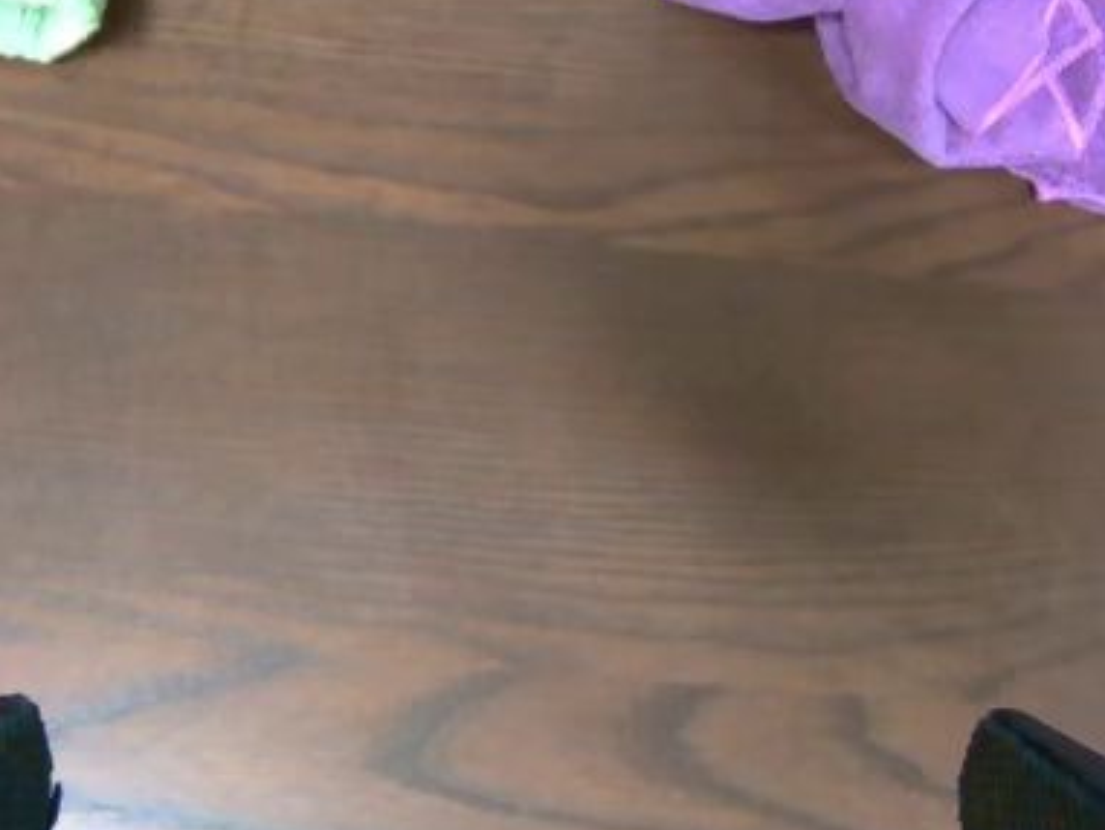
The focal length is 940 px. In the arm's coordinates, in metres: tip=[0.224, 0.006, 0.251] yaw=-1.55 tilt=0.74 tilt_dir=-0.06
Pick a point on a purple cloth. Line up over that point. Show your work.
Purple cloth: at (1028, 47)
Spot straight below the gripper: (444, 747)
Gap right in the image ≈ 0.240 m
Gap up in the image ≈ 0.282 m
Image right, in the arm's axes = (cos(yaw), sin(yaw)) = (cos(-1.55), sin(-1.55)) = (0.021, -1.000)
Image up, in the arm's axes = (-sin(yaw), cos(yaw)) = (1.000, 0.021)
Move = gap right × image right + gap up × image up = 0.240 × (0.021, -1.000) + 0.282 × (1.000, 0.021) = (0.287, -0.234) m
New position = tip + move = (0.224, 0.006) + (0.287, -0.234) = (0.511, -0.228) m
Length of the move = √(0.287² + (-0.234)²) = 0.370 m
Lined up already (within 0.02 m)? 0.370 ≥ 0.02, so no
